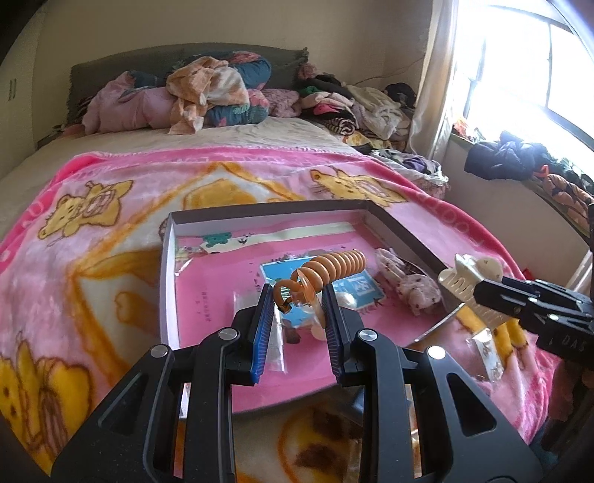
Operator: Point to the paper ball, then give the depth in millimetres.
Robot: I don't see any paper ball in this image.
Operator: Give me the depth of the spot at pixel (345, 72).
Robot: I'd estimate 1839 millimeters.
